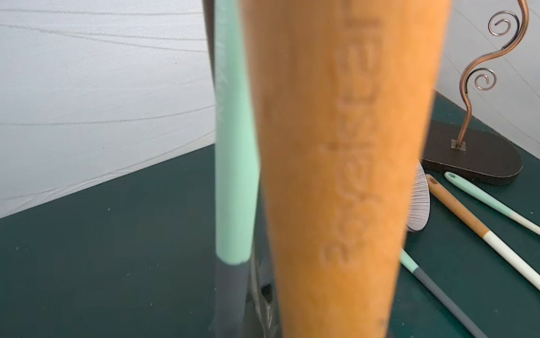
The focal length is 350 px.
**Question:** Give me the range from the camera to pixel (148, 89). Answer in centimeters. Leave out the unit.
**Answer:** 52.3

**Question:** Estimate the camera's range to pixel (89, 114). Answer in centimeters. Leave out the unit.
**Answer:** 50.5

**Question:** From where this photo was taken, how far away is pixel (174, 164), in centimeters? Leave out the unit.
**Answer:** 58.5

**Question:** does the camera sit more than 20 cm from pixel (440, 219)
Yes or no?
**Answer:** Yes

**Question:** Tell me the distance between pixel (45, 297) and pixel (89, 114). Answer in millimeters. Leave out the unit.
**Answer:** 209

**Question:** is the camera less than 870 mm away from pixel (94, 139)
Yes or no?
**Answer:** Yes

